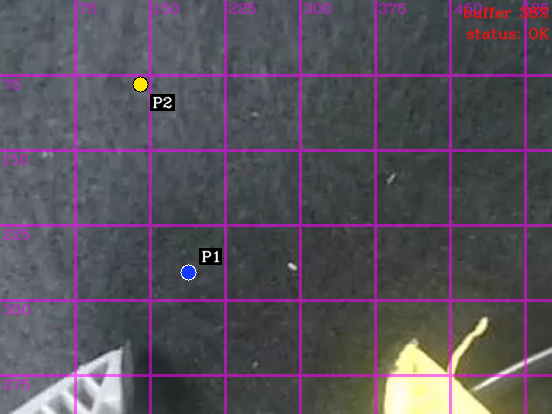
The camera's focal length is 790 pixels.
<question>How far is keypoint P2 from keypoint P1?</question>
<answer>roughly 1.1in</answer>
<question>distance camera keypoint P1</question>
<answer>Depth: 4.7in.</answer>
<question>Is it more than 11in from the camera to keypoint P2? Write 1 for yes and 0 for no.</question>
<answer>0</answer>
